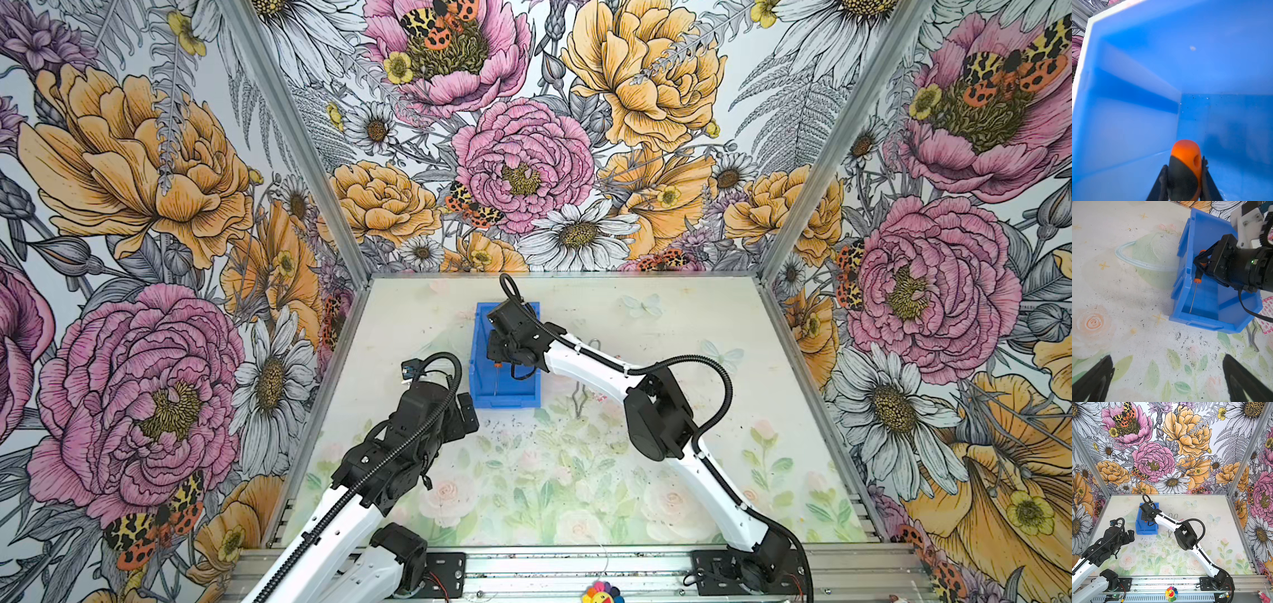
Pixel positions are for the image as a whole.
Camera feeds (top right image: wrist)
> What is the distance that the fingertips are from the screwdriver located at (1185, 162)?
27 mm.
